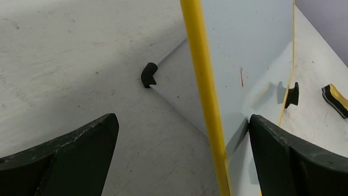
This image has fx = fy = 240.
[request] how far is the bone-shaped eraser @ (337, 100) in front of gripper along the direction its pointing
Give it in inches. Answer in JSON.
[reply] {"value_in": 7.5}
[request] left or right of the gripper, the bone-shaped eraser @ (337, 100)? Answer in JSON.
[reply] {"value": "right"}
